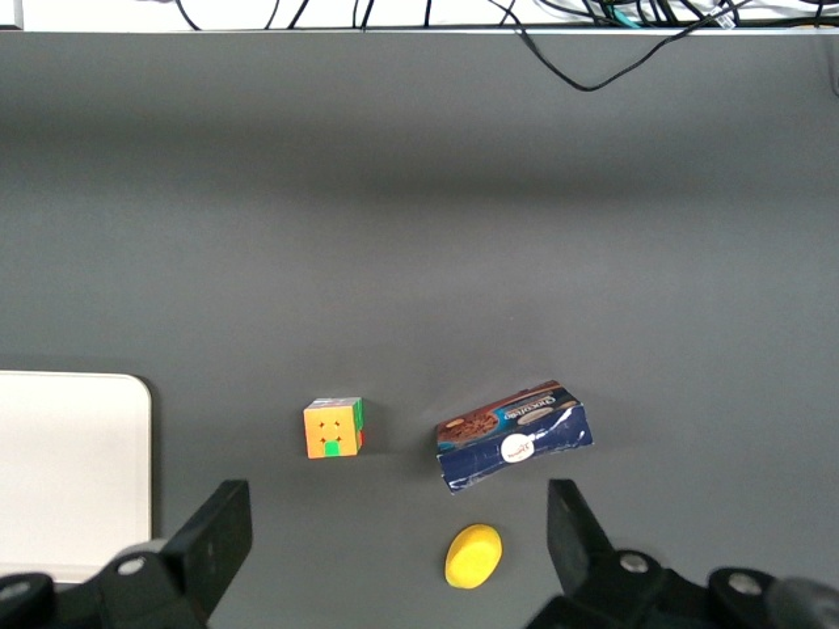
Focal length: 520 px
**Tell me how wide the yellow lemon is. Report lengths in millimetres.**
I'd put it at 57 mm.

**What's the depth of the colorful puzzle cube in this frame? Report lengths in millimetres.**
I'd estimate 571 mm.

